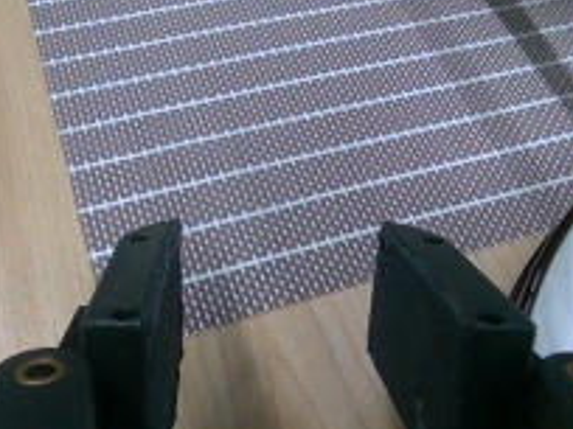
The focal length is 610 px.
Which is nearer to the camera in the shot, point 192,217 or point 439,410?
point 439,410

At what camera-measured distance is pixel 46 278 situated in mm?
134

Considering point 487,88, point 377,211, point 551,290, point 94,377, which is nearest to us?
point 94,377

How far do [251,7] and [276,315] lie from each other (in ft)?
0.334

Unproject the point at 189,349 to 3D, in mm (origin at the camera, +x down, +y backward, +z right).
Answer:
(30, -131, -21)

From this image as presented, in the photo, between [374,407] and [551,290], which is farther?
[374,407]

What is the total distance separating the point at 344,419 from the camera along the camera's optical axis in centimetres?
12.8

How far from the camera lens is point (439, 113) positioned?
0.178 meters

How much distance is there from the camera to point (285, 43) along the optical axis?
0.604 ft

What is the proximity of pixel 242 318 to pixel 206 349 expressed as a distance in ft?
0.036

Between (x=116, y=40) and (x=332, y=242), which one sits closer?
(x=332, y=242)

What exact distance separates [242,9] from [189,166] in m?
0.062

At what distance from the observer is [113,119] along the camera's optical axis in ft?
0.527

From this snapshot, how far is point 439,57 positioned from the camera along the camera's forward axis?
190mm

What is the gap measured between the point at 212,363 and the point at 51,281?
0.041 meters

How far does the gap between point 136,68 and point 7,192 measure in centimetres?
5.2

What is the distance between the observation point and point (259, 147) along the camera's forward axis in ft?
0.533

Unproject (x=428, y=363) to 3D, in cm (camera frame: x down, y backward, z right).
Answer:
(2.0, -8.3, 1.9)

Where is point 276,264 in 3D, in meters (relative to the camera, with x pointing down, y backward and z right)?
(0.012, -0.145, -0.003)

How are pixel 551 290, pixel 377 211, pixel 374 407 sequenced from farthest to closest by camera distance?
1. pixel 377 211
2. pixel 374 407
3. pixel 551 290

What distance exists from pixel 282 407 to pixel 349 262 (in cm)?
3.9

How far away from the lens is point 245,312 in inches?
5.40

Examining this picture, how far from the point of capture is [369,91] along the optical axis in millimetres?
178
